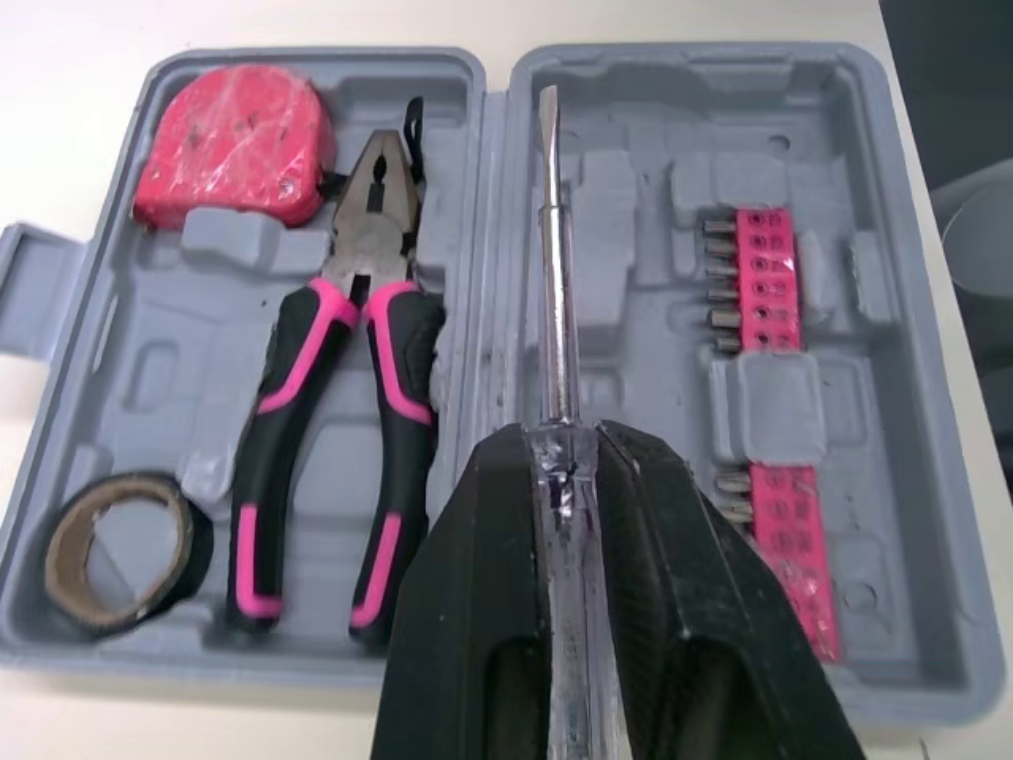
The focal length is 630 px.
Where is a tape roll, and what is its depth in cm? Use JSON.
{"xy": [72, 594], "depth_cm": 16.1}
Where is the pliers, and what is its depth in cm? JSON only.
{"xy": [368, 262], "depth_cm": 18.7}
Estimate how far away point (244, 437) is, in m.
0.17
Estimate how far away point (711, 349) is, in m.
0.18
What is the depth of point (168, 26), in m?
0.25
